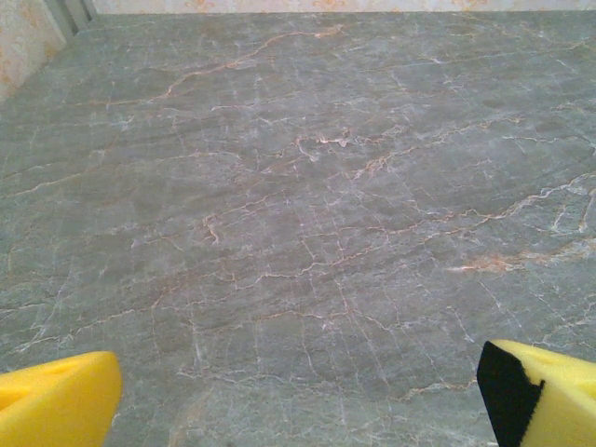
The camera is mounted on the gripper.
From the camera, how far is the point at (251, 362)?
Seen from the camera, the point at (251, 362) lies at a depth of 16.6 cm.
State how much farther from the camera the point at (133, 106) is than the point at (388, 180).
Relative to the point at (388, 180), the point at (133, 106) is further back by 7.1 cm.
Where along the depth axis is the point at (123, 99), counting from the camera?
The distance from the camera to the point at (123, 99) comes out to 31.0 cm.
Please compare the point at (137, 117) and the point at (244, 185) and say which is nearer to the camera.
Measured from the camera, the closer of the point at (137, 117) and the point at (244, 185) is the point at (244, 185).
